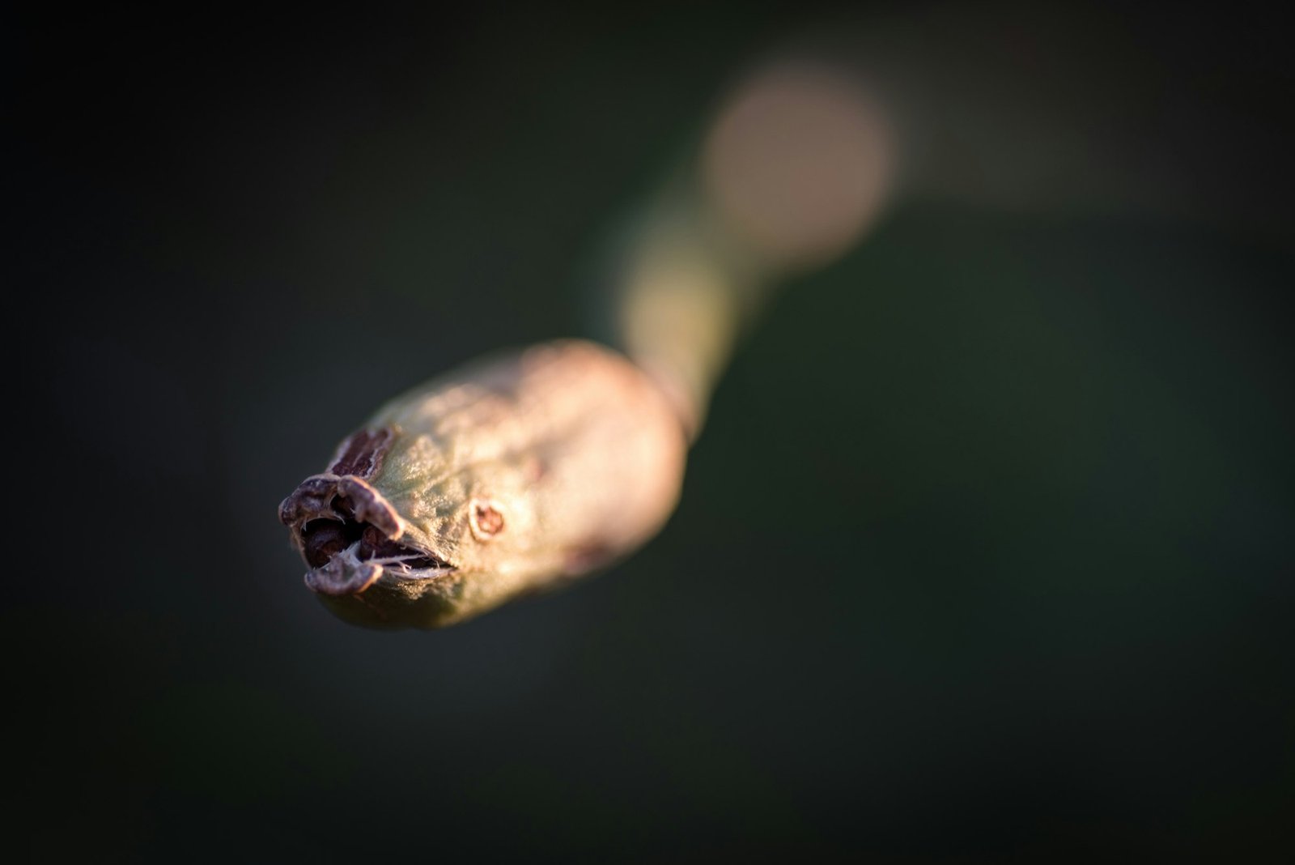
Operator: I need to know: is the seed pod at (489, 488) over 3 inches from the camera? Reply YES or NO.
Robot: NO
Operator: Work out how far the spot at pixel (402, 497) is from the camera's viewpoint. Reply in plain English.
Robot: About 2.2 inches from the camera.
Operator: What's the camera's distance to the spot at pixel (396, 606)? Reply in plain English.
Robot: 2.1 inches.
